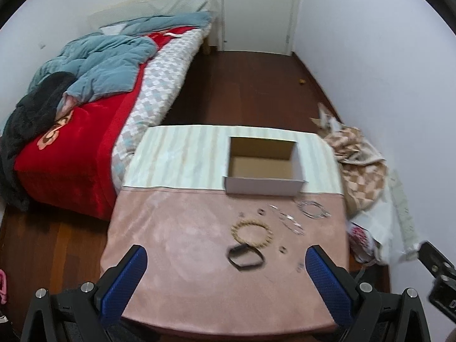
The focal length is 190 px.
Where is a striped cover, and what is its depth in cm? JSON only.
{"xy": [187, 157], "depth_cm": 50.8}
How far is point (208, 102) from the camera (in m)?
1.341
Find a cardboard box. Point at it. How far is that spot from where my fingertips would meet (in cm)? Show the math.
Where the fingertips would meet: at (224, 240), depth: about 13.1 cm
Cardboard box: at (263, 165), depth: about 49.2 cm
Ahead = object depth - fingertip depth = 49.2 - 13.1 = 36.1 cm
Right of the fingertips: about 9.9 cm
Down from the fingertips: about -9.7 cm
Distance = sqrt(ahead^2 + right^2 + down^2) = sqrt(36.1^2 + 9.9^2 + (-9.7)^2) = 38.7 cm
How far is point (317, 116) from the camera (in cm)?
129.7
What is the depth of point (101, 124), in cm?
51.0
